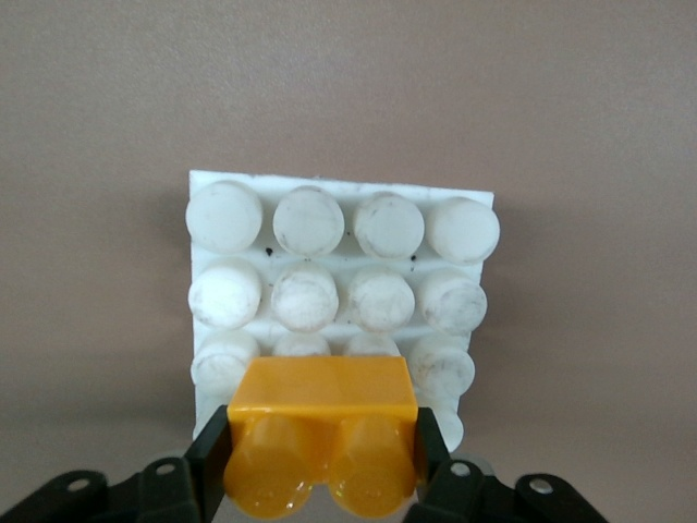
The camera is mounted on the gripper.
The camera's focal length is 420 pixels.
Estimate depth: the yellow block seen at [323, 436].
Roughly 13.3 cm from the viewpoint.
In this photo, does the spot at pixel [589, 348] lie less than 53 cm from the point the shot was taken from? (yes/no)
Yes
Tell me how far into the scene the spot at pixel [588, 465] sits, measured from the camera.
That's 24.4 cm.
